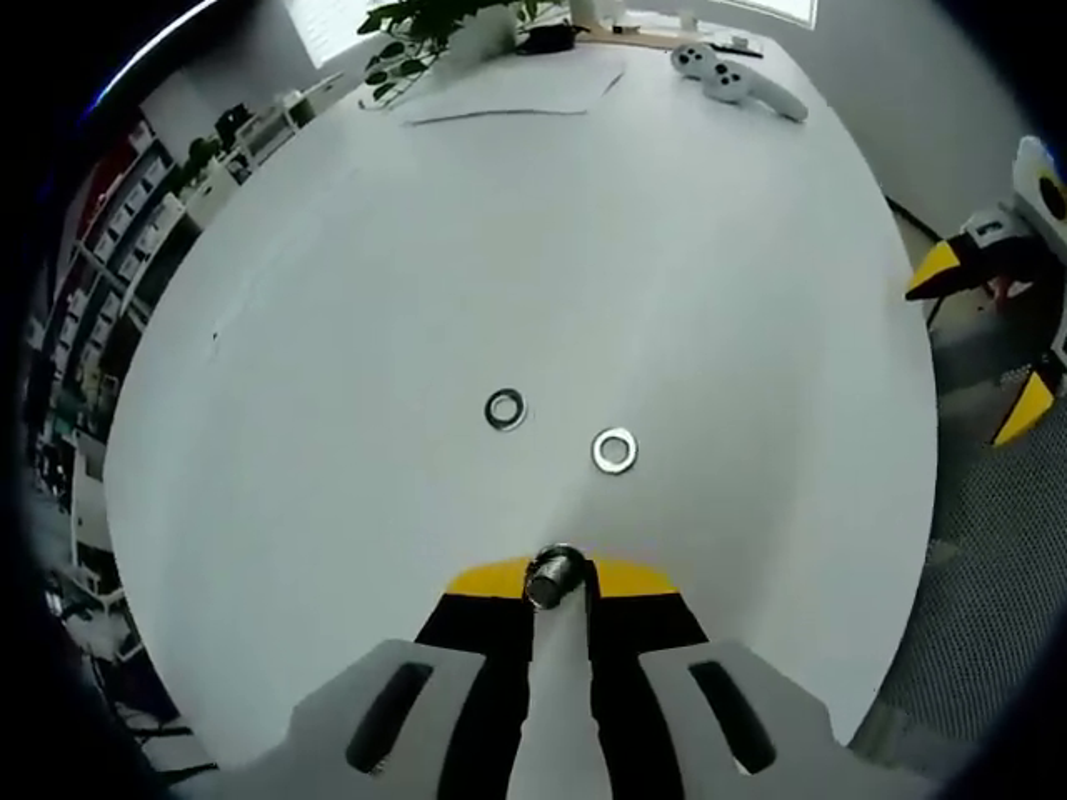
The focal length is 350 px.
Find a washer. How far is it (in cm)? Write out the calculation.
Location: (617, 434)
Opposite edges: (614, 429), (614, 474)
Apparent span = 474 − 429 = 45 px
Real span ≈ 1.9 cm
Depth = focal length × real span ÷ apparent span = 350 × 1.9 ÷ 45 = 14.8 cm
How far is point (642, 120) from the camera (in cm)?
24.3
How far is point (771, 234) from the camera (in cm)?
17.8
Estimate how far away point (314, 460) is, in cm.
16.4
